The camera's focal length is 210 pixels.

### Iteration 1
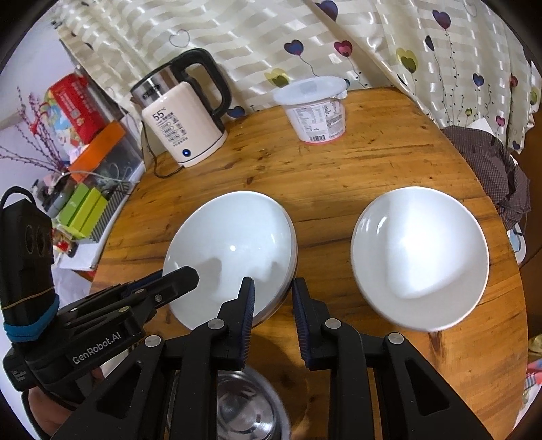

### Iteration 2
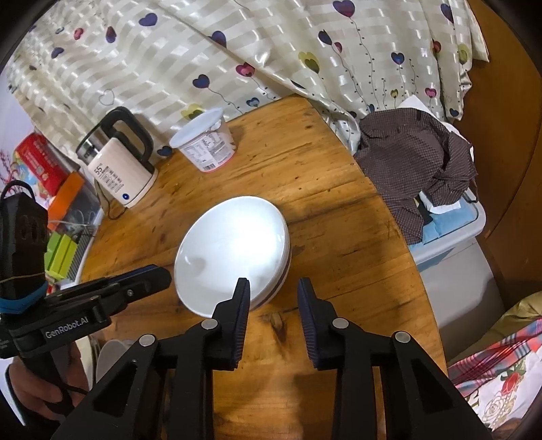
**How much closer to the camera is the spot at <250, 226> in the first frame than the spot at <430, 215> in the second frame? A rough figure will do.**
27 centimetres

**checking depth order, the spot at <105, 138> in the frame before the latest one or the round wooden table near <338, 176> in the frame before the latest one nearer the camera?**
The round wooden table near <338, 176> in the frame before the latest one

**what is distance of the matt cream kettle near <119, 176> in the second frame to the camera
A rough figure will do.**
~41 centimetres

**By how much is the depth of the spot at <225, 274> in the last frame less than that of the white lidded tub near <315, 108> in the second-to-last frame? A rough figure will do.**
7 centimetres

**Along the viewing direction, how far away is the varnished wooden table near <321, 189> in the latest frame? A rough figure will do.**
~24 centimetres

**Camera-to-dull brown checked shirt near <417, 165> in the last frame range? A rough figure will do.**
~41 centimetres

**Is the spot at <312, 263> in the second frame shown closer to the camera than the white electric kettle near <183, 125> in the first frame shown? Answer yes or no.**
Yes

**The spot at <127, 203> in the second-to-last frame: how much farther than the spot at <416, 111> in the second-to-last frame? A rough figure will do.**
~21 centimetres

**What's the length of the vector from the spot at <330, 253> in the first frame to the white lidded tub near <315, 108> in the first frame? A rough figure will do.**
~20 centimetres

